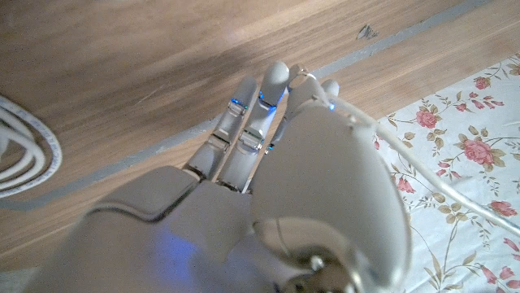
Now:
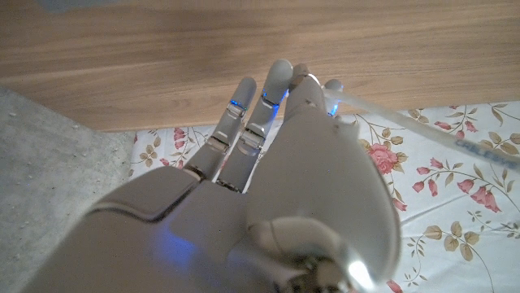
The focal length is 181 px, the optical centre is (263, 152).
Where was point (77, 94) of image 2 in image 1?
[50, 246]
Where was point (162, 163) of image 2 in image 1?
hidden
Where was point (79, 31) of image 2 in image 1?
[58, 208]
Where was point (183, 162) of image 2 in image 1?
hidden
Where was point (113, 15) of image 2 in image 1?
[94, 188]
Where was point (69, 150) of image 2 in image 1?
out of view
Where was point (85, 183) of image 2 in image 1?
out of view
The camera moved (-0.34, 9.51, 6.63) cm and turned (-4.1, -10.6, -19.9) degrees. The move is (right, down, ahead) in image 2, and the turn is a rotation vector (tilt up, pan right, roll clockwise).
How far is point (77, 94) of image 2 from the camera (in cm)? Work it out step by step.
In image 1: (50, 246)
Lens distortion: small, but non-square pixels can throw off triangulation
Depth by eye ≈ 31.7 cm
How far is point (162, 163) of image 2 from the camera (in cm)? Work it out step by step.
In image 1: hidden, so can't triangulate
Depth by eye ≈ 43.7 cm
